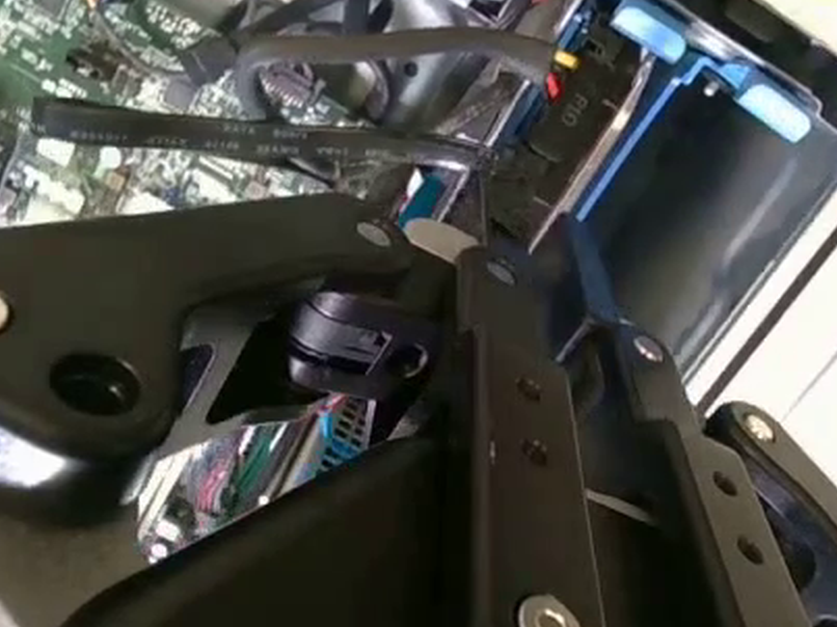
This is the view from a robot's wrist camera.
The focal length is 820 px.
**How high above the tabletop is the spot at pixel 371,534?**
27.2 centimeters

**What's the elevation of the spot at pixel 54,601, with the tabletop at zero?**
28.6 centimeters

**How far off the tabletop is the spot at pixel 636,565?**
26.4 centimeters

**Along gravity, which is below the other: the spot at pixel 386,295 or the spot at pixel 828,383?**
The spot at pixel 828,383

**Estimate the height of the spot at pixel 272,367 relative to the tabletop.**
23.6 centimeters

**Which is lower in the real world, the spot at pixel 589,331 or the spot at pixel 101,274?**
The spot at pixel 589,331

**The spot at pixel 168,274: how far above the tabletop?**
25.5 centimeters

